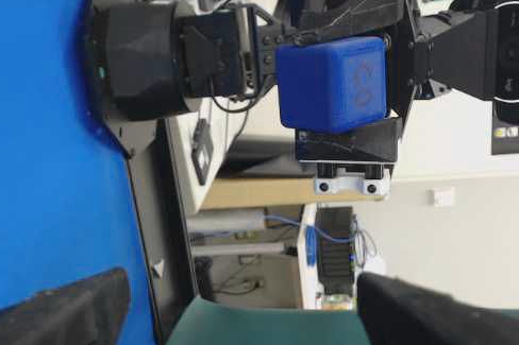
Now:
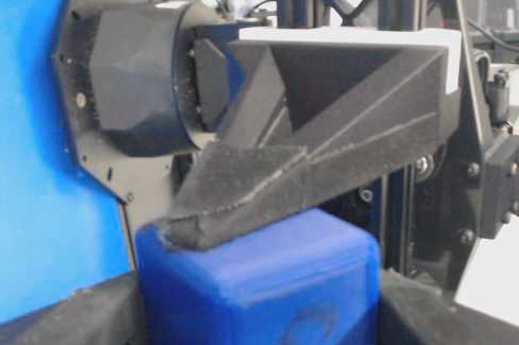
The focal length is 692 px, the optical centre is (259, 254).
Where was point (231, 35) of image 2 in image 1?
[210, 22]
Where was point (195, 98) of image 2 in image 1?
[184, 71]
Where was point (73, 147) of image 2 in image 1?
[97, 108]
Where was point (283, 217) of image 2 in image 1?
[344, 37]
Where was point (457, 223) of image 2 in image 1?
[405, 76]
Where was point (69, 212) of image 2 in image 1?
[94, 160]
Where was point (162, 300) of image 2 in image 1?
[300, 69]
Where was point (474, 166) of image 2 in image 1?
[411, 43]
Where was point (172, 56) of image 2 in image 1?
[170, 38]
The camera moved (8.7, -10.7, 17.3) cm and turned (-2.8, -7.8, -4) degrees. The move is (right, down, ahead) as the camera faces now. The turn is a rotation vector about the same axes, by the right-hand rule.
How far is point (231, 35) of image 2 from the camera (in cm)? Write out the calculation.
Match in image 1: (210, 22)
Lens distortion: small
With the camera's turn undone = (210, 22) rotated by (2.8, 7.8, 4) degrees = (322, -16)
Shift in x = 322 - 231 = 91 px
Pixels from centre = 322 - 259 = 63 px
Depth = (focal length · move right - pixels from centre · move ahead) / shift = (692 · 8.7 - 63 · 17.3) / 91 = (6020.4 - 1089.9) / 91 = 4930.5 / 91 = 54.2 cm
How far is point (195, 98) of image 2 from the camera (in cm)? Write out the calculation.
Match in image 1: (184, 71)
Lens distortion: small
With the camera's turn undone = (184, 71) rotated by (2.8, 7.8, 4) degrees = (292, 34)
Shift in x = 292 - 195 = 97 px
Pixels from centre = 292 - 259 = 33 px
Depth = (focal length · move right - pixels from centre · move ahead) / shift = (692 · 8.7 - 33 · 17.3) / 97 = (6020.4 - 570.9) / 97 = 5449.5 / 97 = 56.2 cm
